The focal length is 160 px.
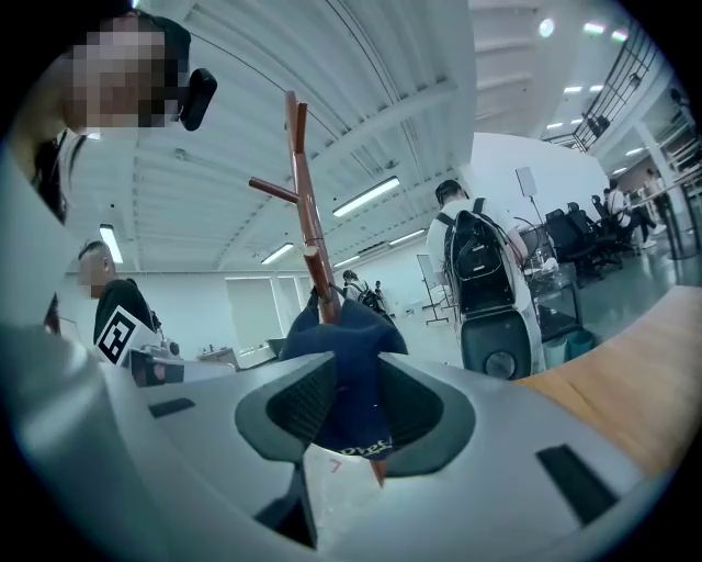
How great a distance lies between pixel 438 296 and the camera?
5.935 meters

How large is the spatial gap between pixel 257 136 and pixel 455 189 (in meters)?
2.026

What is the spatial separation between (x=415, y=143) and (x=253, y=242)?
382.0 centimetres

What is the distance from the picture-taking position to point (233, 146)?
4.357 ft

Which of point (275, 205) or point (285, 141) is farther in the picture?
point (275, 205)

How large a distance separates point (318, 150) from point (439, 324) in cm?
456.6

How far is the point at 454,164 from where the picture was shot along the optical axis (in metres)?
2.476

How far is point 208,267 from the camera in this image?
377.2 centimetres

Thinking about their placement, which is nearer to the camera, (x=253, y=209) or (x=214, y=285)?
(x=253, y=209)

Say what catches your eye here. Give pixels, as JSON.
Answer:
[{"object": "cap", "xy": [350, 358]}]

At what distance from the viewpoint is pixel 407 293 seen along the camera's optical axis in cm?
659.3

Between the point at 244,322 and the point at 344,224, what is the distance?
13.579ft

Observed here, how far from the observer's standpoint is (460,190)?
36.55 inches

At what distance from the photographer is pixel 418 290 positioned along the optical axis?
640.4 centimetres

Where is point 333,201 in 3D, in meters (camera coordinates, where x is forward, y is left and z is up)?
(3.056, 0.349, 1.487)

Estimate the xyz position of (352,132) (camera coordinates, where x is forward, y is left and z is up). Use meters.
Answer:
(1.597, -0.009, 1.724)

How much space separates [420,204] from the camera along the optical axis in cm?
404.4
